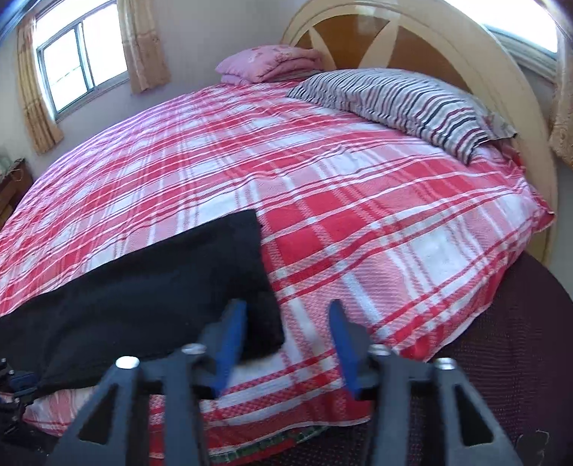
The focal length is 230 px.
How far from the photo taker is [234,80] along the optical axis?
1028mm

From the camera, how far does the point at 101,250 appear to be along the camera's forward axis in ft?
0.740

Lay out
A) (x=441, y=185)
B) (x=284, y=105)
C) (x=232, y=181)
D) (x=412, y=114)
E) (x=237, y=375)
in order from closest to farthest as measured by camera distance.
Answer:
1. (x=237, y=375)
2. (x=441, y=185)
3. (x=232, y=181)
4. (x=412, y=114)
5. (x=284, y=105)

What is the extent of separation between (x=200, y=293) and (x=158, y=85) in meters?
2.299

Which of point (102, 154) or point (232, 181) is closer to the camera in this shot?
point (232, 181)

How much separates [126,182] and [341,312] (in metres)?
0.477

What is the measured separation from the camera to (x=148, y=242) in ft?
0.726

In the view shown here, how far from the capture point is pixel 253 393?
3.91 inches

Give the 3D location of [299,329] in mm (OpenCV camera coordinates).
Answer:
(8, 57, 128)

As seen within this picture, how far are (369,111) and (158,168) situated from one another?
1.539 ft

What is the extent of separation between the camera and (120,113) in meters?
1.574

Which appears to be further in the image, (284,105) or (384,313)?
(284,105)

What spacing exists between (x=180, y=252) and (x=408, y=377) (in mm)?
165

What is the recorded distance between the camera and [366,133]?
37.2cm

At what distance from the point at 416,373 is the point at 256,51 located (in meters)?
1.331

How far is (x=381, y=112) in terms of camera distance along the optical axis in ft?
1.364

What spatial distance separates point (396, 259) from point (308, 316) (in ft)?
0.239

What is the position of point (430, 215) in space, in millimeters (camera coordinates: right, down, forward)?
(123, -16, 169)

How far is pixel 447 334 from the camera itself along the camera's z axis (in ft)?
0.401

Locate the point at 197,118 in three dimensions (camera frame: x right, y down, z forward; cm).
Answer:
(-27.5, -36.0, 62.3)

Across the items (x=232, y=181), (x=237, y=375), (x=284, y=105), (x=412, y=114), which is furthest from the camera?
(x=284, y=105)

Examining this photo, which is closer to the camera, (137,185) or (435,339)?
(435,339)

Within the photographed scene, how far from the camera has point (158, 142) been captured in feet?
1.723
